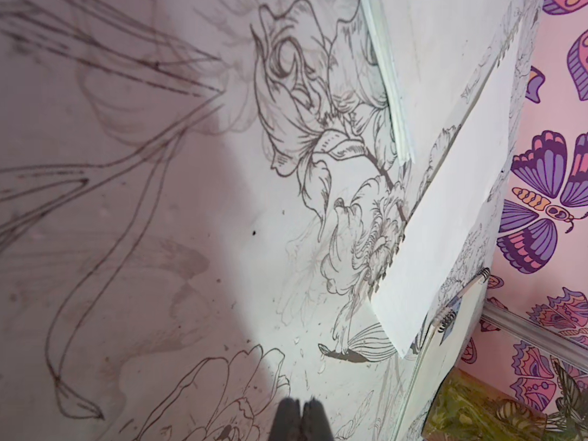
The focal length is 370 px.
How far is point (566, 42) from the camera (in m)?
0.390
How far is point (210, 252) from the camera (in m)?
0.115
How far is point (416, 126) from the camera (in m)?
0.192
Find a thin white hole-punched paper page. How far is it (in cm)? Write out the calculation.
Position in the image: (445, 216)
Endpoints: (385, 332), (513, 80)
Size in the image = sqrt((513 - 385)^2 + (332 - 80)^2) = 283 px
Actual size: about 25.6 cm
Distance from the camera = focal length * actual size / size in the image = 370 * 25.6 / 283 = 33.5 cm
